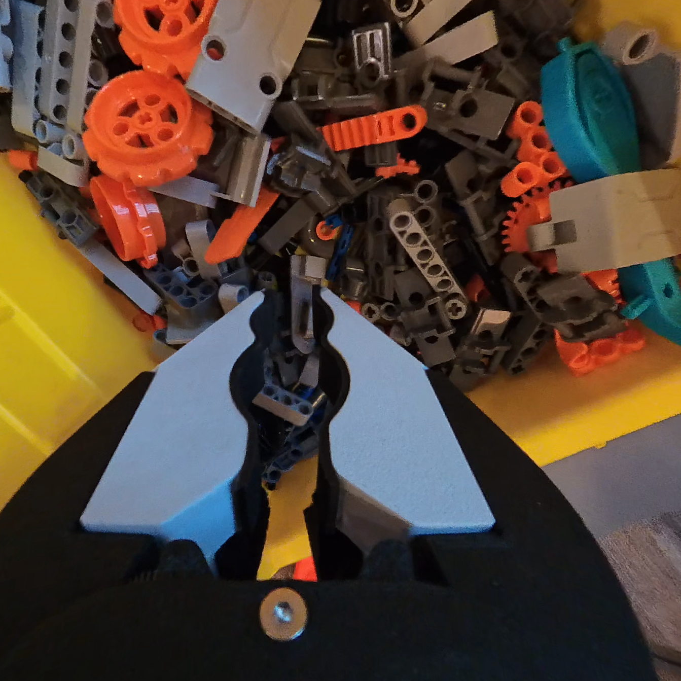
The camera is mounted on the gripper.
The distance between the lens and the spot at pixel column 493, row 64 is 12.1 centimetres.
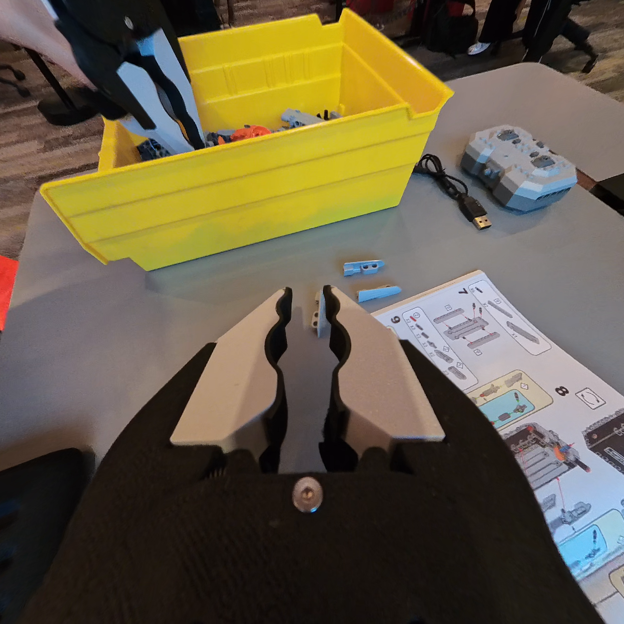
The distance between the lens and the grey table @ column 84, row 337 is 22.1 centimetres.
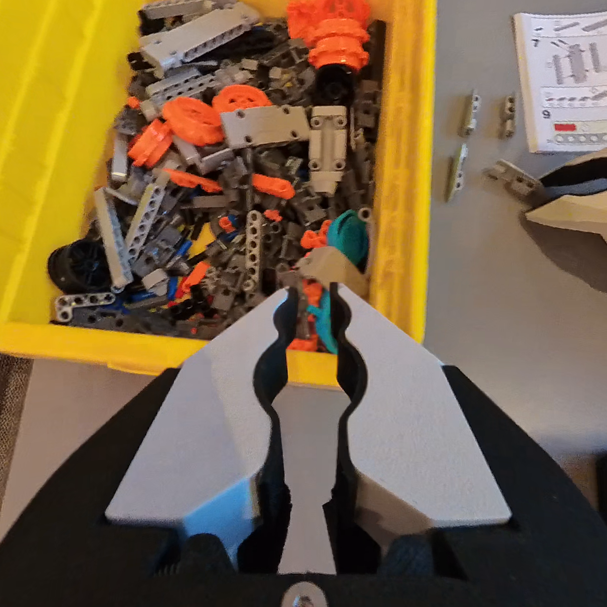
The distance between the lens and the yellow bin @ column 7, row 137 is 21.5 centimetres.
